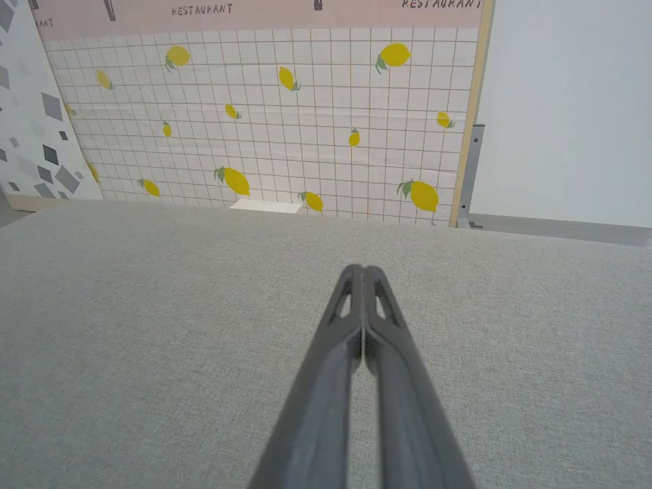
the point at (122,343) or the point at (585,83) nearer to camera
The point at (122,343)
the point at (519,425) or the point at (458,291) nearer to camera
The point at (519,425)
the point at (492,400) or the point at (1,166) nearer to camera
The point at (492,400)
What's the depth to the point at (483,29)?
70.1 centimeters
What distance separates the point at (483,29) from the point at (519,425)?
80.1 centimeters
